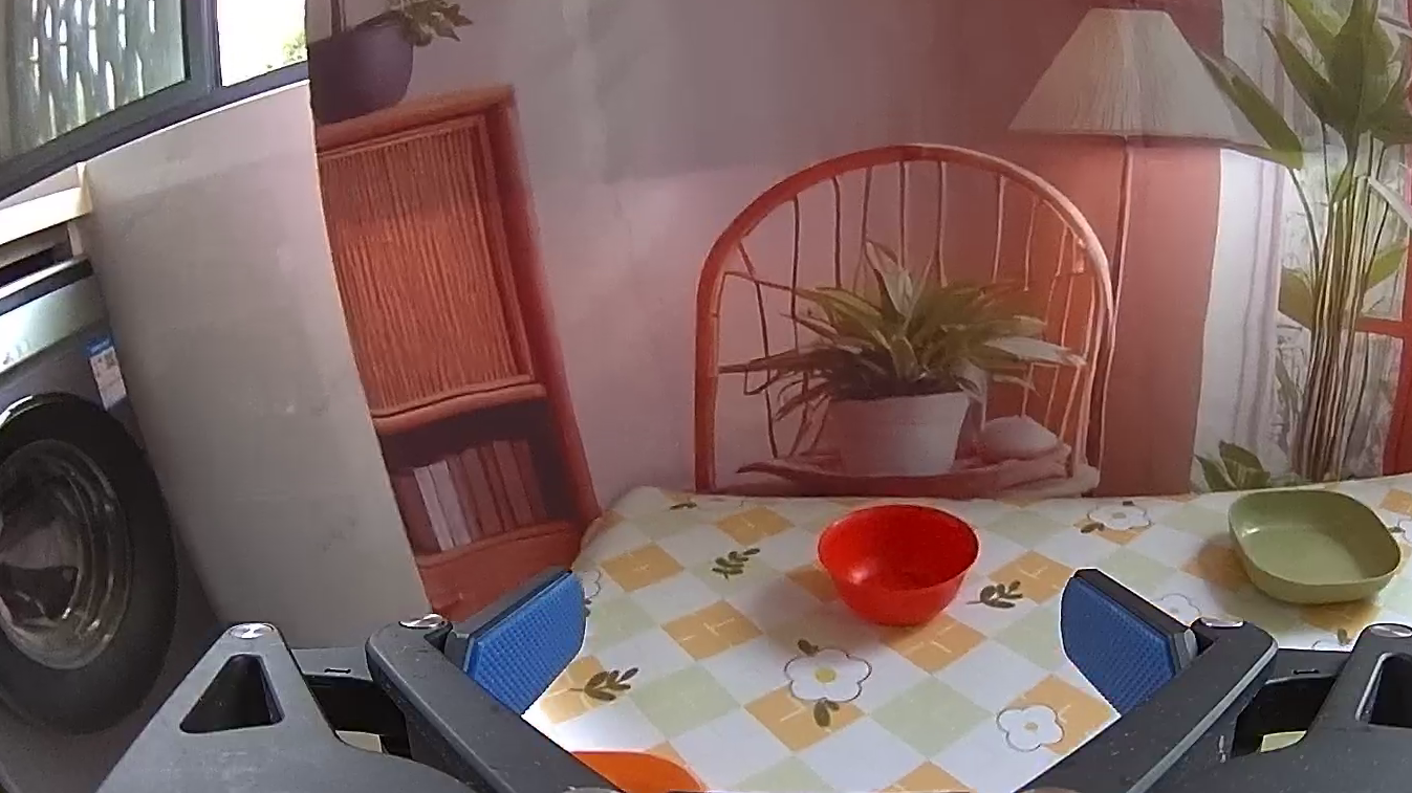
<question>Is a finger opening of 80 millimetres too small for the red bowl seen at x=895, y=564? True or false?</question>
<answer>True.</answer>
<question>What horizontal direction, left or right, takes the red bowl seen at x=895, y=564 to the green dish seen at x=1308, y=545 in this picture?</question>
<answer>right</answer>
